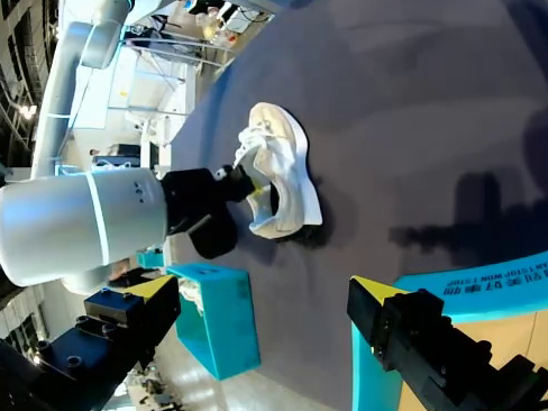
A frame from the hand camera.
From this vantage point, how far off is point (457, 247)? The camera is separated from point (457, 247) by 23.7 cm.
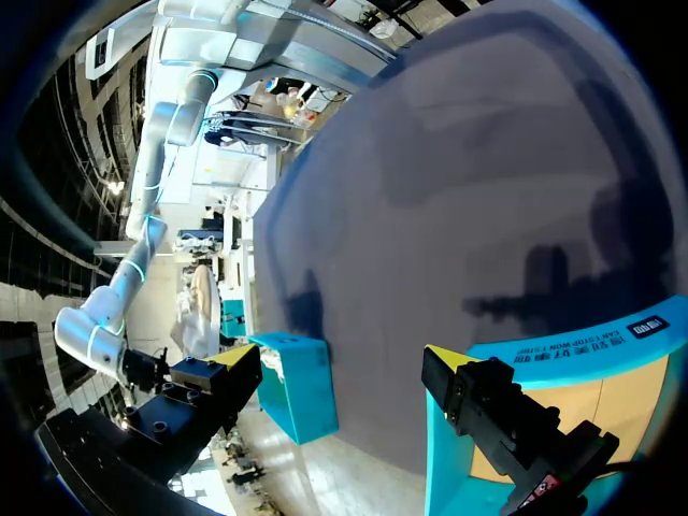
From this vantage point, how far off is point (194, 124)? The camera is separated from point (194, 124) by 43.1 cm.
